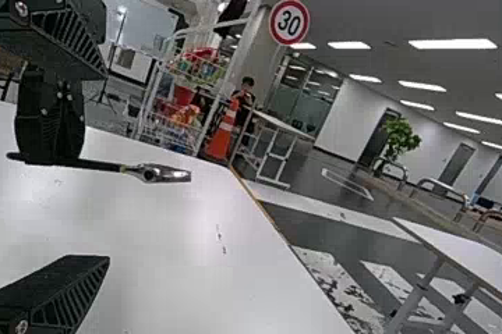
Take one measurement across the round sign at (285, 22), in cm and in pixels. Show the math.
True span ≈ 41.0 cm
Edges: (269, 22), (308, 22)
Span in the image = 308 - 269 = 39 px
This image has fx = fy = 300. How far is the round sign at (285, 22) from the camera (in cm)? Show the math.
Distance from the camera = focal length × true span / span in the image = 300 × 41.0 / 39 = 315.4 cm
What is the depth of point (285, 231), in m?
2.53
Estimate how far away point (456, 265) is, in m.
0.88
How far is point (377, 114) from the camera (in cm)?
619.2
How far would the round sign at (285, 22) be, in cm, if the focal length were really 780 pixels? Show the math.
Distance from the camera = focal length × true span / span in the image = 780 × 41.0 / 39 = 820.0 cm
